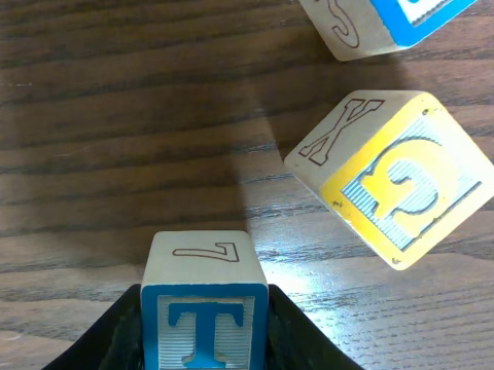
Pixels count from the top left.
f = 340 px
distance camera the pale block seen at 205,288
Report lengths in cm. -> 7.5 centimetres
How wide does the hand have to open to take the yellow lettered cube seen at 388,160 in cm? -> 4.0 centimetres
